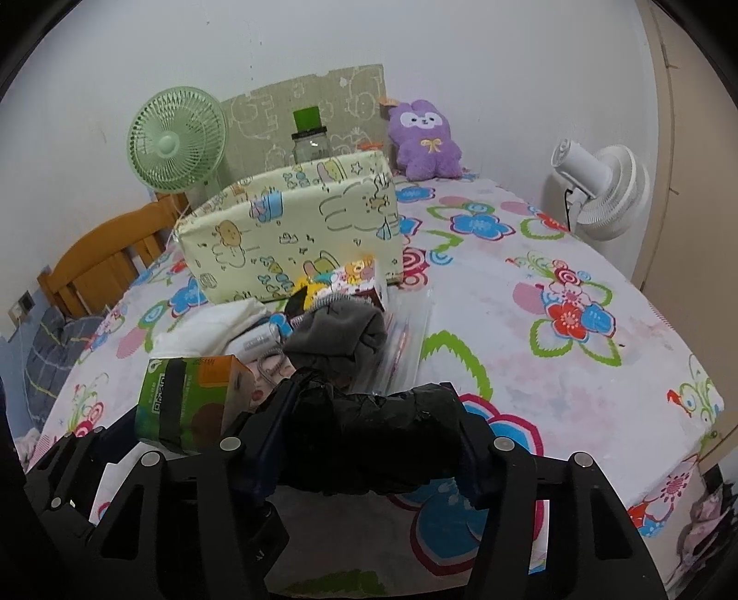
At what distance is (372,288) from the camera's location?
184 mm

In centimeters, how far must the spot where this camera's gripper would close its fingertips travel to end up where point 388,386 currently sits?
1.9

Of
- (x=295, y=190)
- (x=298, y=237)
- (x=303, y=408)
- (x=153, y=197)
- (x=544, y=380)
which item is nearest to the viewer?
(x=303, y=408)

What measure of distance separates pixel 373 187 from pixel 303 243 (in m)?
0.071

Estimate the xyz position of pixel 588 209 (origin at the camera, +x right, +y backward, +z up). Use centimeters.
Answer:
(56.2, -51.8, 26.9)

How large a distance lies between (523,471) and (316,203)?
19.8cm

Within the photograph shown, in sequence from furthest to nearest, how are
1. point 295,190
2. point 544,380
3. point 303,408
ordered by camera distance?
point 295,190
point 544,380
point 303,408

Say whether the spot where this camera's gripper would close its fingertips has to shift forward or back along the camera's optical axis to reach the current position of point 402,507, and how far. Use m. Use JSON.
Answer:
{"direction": "back", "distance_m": 0.019}

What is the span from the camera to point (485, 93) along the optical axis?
0.500 metres

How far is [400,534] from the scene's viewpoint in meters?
0.099

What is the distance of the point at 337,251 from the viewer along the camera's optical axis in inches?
8.65

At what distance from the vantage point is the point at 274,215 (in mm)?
198

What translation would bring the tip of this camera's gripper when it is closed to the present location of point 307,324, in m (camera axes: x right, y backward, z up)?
(-0.034, -0.026, 0.032)

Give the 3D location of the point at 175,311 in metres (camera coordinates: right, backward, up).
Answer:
(-0.228, -0.283, 0.005)

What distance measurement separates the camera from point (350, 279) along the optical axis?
8.09 inches

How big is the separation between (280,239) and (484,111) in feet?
2.177

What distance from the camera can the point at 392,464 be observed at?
0.273ft

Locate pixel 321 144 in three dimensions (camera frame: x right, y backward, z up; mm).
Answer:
(-87, -467, 327)

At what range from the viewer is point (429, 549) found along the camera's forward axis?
0.300 feet

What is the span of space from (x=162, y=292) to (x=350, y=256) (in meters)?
0.302

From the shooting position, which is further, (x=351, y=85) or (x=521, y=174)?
(x=521, y=174)

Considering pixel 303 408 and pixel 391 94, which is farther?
pixel 391 94

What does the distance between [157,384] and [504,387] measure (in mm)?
199

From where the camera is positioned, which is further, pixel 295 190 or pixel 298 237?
pixel 298 237

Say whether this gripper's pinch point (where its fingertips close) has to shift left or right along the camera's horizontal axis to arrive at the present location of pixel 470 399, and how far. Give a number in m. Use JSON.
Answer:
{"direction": "right", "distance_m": 0.058}

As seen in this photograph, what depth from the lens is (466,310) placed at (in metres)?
0.206

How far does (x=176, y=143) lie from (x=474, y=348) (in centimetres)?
53.6
